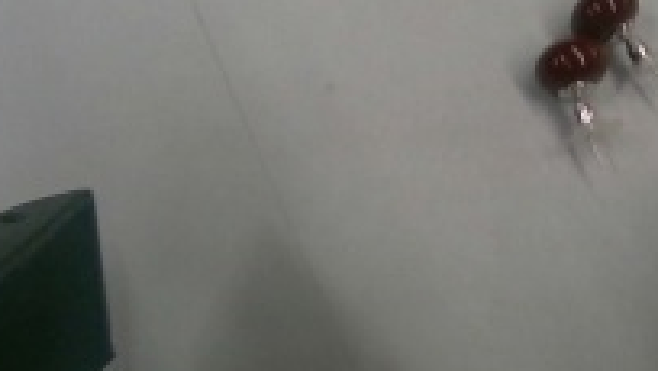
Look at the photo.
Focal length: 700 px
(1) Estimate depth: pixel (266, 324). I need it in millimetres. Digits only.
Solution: 111
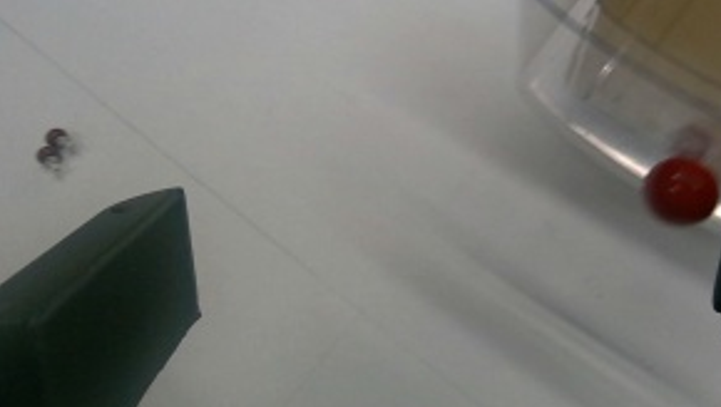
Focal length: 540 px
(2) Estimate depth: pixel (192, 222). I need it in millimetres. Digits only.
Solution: 280
